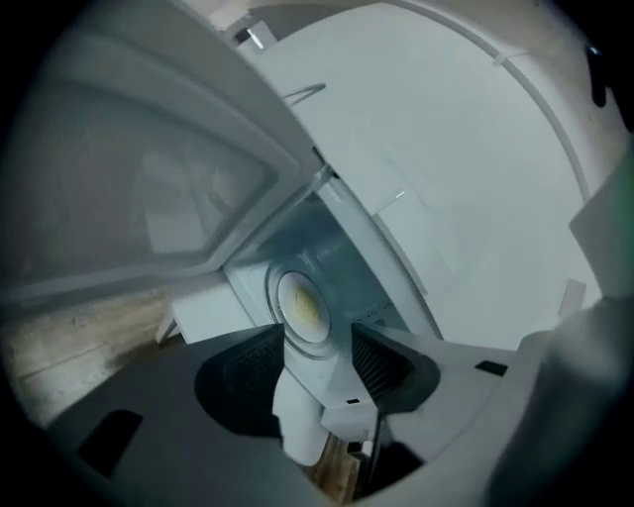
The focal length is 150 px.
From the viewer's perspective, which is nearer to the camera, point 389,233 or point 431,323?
point 431,323

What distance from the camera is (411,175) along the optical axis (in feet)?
1.37

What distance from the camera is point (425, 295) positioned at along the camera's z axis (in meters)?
0.41

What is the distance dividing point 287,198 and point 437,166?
1.795 feet

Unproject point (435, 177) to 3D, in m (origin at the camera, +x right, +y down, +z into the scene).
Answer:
(0.394, -0.252, 0.396)

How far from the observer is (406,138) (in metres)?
0.41

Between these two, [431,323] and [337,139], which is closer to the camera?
[431,323]

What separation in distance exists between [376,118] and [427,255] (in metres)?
0.53

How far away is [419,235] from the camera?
408 mm

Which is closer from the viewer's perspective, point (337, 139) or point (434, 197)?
point (434, 197)

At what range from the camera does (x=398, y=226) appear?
426mm

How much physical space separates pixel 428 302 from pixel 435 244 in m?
0.19

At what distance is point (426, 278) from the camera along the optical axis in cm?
40.6

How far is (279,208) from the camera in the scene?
0.17 metres

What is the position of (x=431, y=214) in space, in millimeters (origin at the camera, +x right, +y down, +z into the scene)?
(370, -125, 413)

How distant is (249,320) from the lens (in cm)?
22.7

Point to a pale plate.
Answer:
(290, 295)

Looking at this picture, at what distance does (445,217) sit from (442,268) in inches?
6.72
